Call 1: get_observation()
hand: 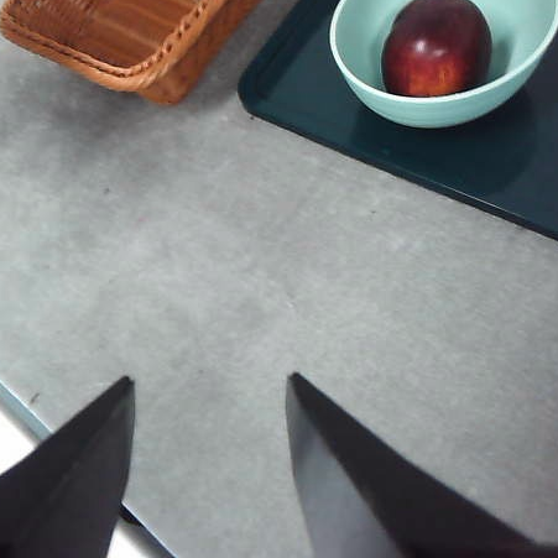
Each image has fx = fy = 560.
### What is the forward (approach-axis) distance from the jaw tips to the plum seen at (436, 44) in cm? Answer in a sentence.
Along the tool axis, the plum seen at (436, 44) sits beyond the tool tip by 22.0 cm.

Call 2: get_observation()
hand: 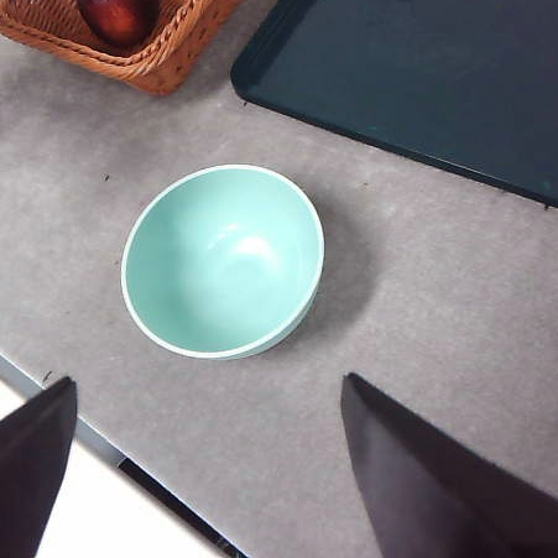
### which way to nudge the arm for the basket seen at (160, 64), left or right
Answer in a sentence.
The side of the gripper that the basket seen at (160, 64) is on is the left.

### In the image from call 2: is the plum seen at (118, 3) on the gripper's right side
No

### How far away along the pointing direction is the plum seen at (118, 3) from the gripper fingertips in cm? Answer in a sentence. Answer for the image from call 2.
In the gripper's forward direction, the gap from the tips to the plum seen at (118, 3) measures 37.7 cm.

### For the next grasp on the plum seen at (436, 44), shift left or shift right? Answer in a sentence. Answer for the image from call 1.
The side of the gripper that the plum seen at (436, 44) is on is the right.

